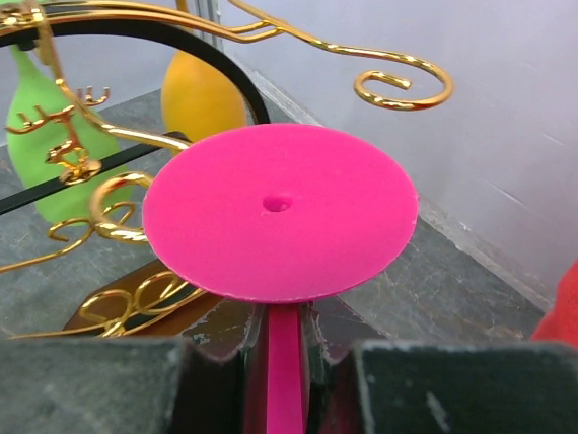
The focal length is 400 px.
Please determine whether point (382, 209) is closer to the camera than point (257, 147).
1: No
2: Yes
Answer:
2
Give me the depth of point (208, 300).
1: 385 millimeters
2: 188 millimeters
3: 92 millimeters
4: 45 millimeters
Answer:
1
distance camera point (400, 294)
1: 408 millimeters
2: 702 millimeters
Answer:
1
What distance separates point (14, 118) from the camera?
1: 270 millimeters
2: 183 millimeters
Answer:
1
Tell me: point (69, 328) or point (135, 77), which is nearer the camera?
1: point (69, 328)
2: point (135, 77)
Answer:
1
